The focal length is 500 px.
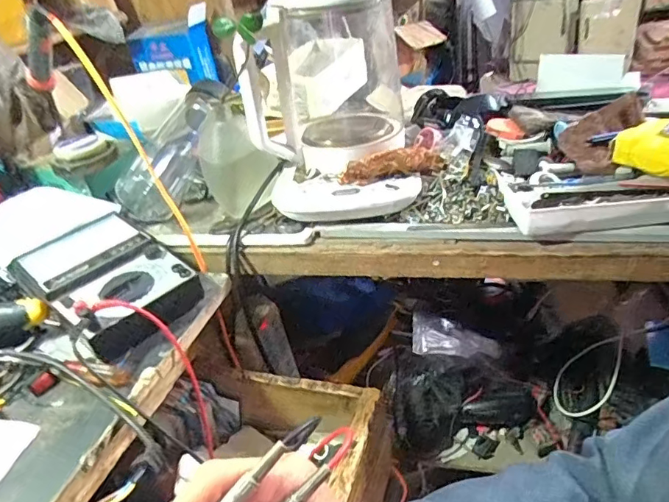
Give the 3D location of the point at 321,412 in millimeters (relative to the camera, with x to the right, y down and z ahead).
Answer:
(-12, 165, 515)

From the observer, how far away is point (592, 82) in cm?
74.3

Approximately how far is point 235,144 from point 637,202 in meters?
0.430

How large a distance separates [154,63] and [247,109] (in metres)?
0.540

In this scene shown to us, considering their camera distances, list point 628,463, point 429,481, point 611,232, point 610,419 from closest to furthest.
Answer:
point 628,463, point 611,232, point 610,419, point 429,481

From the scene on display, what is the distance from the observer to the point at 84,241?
55.9 centimetres

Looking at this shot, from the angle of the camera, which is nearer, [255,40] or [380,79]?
[255,40]

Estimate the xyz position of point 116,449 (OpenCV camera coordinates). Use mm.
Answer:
(-187, 172, 453)

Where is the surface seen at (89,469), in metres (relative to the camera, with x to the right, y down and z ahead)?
(-0.175, 0.157, 0.377)

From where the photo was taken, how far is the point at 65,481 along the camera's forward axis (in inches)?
14.51

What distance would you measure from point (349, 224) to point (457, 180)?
0.133 metres

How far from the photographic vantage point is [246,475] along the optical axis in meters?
0.263

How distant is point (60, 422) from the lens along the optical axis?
40.8 centimetres

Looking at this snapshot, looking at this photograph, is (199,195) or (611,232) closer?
(611,232)

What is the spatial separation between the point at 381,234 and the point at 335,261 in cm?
5.7

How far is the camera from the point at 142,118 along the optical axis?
74.8 cm

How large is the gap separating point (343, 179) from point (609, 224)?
281 mm

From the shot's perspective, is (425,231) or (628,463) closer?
(628,463)

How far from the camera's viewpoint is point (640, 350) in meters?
0.687

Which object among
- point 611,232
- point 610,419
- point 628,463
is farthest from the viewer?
point 610,419

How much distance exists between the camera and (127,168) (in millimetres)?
607

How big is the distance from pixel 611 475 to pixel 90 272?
47.4cm

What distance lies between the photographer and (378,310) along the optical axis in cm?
89.4
